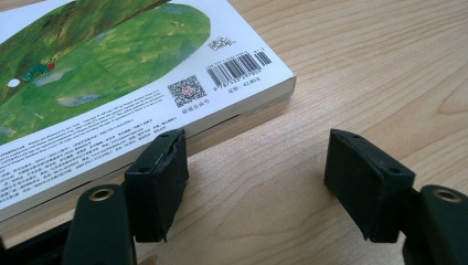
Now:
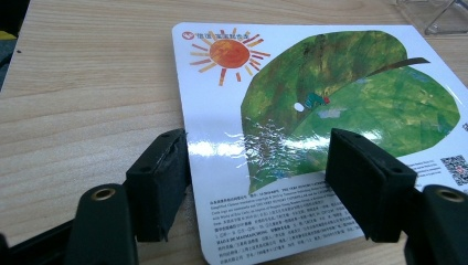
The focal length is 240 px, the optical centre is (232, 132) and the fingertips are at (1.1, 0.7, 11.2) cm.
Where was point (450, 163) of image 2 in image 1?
[178, 87]
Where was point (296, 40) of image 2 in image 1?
[39, 16]
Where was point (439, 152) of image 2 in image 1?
[168, 80]
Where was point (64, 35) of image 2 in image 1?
out of view
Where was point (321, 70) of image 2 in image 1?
[58, 37]
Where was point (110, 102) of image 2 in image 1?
out of view
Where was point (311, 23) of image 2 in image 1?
out of view
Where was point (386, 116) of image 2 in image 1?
[119, 61]
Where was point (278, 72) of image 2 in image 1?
[2, 54]
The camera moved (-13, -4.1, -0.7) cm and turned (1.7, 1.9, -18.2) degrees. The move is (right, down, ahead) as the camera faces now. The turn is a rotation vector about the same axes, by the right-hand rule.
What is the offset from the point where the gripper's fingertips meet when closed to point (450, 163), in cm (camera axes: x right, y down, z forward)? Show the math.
Match in image 1: (178, 87)
Lens distortion: small
With the camera's turn undone = (178, 87) rotated by (-1.7, -1.9, 18.2) degrees = (186, 78)
Shift in x = 186 - 450 = -264 px
Pixels from centre = 186 - 232 = -46 px
Depth = (focal length * move right - pixels from centre * move ahead) / shift = (240 * (-13) - (-46) * (-0.7)) / (-264) = (-3120 - 32.2) / (-264) = -3152.2 / (-264) = 11.9 cm
Right of the camera = (x - centre x) * depth / focal length = (450 - 232) * 11.9 / 240 = 10.8 cm
Down from the camera = (y - centre y) * depth / focal length = (163 - 132) * 11.9 / 240 = 1.5 cm
Offset = (right, down, depth) - fingertips = (10.8, 1.5, 11.9) - (1.1, 0.7, 11.2) = (9.7, 0.8, 0.7) cm
Between the fingers? no
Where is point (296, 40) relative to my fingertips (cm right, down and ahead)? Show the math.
Match in image 1: (39, 16)
Lens distortion: small
With the camera's turn undone = (39, 16) rotated by (-1.7, -1.9, 18.2) degrees = (75, -34)
Shift in x = 75 - 296 = -221 px
Pixels from centre = 75 - 232 = -157 px
Depth = (focal length * move right - pixels from centre * move ahead) / shift = (240 * (-13) - (-157) * (-0.7)) / (-221) = (-3120 - 109.9) / (-221) = -3229.9 / (-221) = 14.6 cm
Right of the camera = (x - centre x) * depth / focal length = (296 - 232) * 14.6 / 240 = 3.9 cm
Down from the camera = (y - centre y) * depth / focal length = (40 - 132) * 14.6 / 240 = -5.6 cm
Offset = (right, down, depth) - fingertips = (3.9, -5.6, 14.6) - (1.1, 0.7, 11.2) = (2.8, -6.3, 3.4) cm
Between the fingers? no
